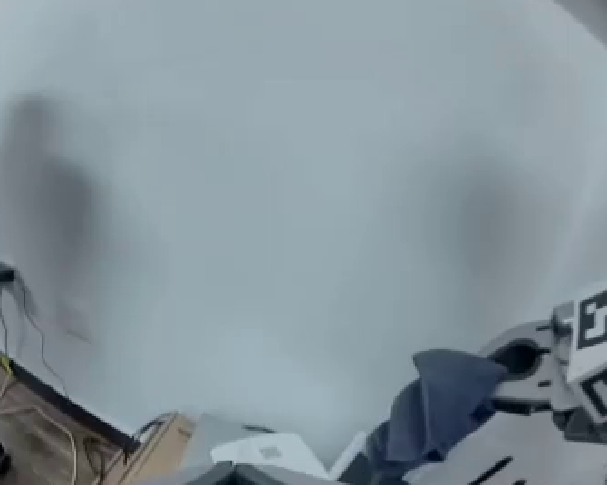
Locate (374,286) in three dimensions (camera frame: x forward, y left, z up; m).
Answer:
(0.441, -0.113, -0.067)

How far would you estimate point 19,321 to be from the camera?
480 mm

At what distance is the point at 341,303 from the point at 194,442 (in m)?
0.34

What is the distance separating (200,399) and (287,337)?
0.793 feet

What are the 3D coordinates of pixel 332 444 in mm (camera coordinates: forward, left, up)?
(467, -80, -401)

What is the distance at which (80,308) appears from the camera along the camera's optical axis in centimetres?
46.7

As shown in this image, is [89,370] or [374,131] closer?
[374,131]

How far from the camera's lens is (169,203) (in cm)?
44.1

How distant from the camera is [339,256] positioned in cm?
43.9

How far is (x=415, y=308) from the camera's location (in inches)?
17.37

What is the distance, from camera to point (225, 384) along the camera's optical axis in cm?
46.7

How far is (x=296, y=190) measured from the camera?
0.43 m

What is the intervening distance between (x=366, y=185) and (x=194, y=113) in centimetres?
28.7

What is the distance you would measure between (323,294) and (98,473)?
73.1 centimetres

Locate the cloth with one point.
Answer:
[432, 404]

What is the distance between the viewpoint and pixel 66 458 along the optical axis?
384 mm
